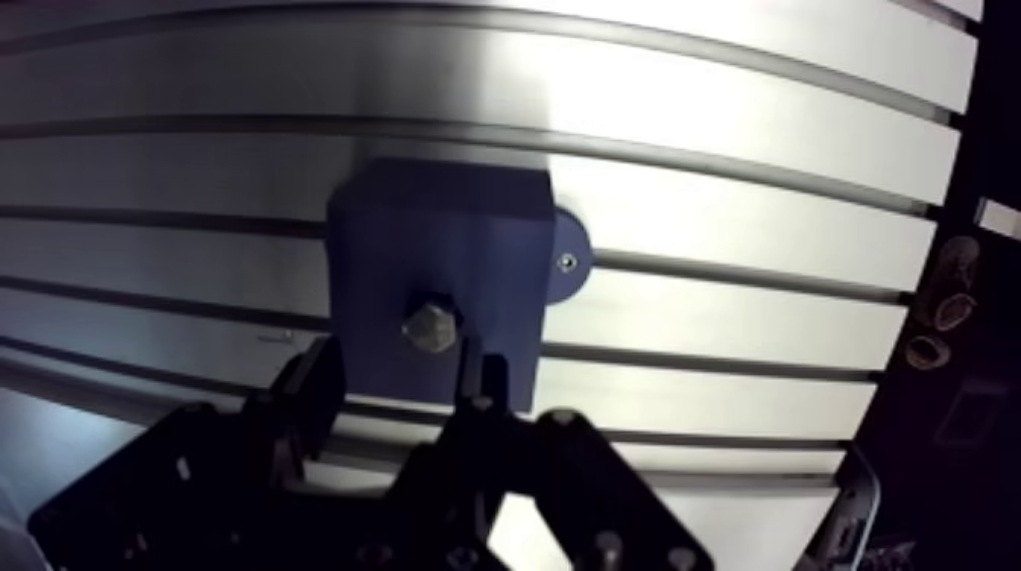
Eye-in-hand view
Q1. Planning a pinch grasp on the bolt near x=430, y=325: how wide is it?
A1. 1.7 cm

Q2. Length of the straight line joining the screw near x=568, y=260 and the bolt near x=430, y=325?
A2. 8.3 cm

